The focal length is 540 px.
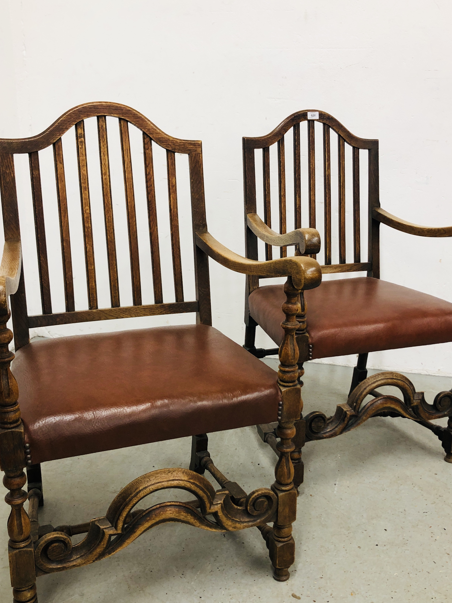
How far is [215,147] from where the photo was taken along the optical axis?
2.57m

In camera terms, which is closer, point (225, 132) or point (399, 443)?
point (399, 443)

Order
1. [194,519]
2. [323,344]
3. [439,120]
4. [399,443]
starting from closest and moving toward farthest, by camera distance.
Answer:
1. [194,519]
2. [323,344]
3. [399,443]
4. [439,120]

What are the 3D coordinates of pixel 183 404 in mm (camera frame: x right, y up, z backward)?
(-82, -198, -1044)

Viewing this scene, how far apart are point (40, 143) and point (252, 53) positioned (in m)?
1.42

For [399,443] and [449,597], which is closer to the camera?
[449,597]

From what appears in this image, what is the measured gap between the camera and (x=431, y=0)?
2.27 meters

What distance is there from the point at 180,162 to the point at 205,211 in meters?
1.08

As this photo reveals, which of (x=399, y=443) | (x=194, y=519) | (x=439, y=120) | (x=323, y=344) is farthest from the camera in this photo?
(x=439, y=120)

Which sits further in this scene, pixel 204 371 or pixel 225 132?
pixel 225 132

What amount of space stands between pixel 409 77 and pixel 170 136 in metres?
1.35

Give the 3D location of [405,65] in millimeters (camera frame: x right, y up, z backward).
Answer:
(776, 1020, -2343)

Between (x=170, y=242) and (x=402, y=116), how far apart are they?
1.26m

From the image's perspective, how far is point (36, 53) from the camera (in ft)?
8.88

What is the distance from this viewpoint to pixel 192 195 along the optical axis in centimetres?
152

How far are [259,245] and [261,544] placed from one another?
1.28 m

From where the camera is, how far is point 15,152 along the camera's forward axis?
1.36 m

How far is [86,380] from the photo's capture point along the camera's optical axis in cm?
109

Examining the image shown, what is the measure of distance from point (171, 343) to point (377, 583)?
2.38 ft

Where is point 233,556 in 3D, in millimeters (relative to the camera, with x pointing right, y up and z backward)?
(17, -623, -1326)

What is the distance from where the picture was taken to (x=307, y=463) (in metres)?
1.76

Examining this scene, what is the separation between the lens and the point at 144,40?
8.34 ft

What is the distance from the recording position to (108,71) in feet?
8.56
